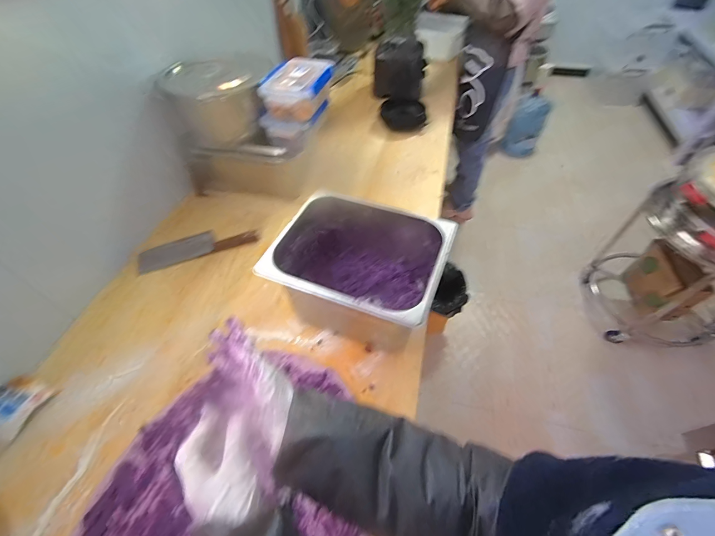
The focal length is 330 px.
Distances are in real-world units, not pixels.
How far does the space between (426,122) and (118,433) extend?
128.2 cm

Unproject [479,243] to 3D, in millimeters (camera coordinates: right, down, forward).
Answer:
(687, -139, 1857)

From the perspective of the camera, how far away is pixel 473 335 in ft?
4.97

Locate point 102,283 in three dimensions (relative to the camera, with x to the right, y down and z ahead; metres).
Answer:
(-0.626, 0.039, 0.809)

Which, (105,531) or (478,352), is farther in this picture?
(478,352)

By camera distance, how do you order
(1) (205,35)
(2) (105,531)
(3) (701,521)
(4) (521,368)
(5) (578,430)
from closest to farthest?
(3) (701,521) → (2) (105,531) → (1) (205,35) → (5) (578,430) → (4) (521,368)

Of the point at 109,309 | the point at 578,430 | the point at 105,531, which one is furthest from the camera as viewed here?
the point at 578,430

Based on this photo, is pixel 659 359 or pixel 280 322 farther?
pixel 659 359

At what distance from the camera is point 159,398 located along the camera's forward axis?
0.64m

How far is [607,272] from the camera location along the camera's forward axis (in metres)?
1.62

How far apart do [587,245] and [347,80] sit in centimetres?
147.3

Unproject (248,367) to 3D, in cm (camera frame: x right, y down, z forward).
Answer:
(-12.0, 11.0, 36.4)

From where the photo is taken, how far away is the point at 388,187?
3.430ft

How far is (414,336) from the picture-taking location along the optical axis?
68.3cm

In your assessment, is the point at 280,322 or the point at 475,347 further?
the point at 475,347

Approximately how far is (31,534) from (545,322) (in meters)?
1.76

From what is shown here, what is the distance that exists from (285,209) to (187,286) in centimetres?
33.5

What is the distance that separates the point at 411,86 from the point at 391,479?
150.7cm

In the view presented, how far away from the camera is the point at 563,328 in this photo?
60.32 inches

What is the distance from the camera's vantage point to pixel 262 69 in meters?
1.41

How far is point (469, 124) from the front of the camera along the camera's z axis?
5.253 feet

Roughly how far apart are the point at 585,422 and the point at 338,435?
1435mm

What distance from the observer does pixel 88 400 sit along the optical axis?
0.62 m
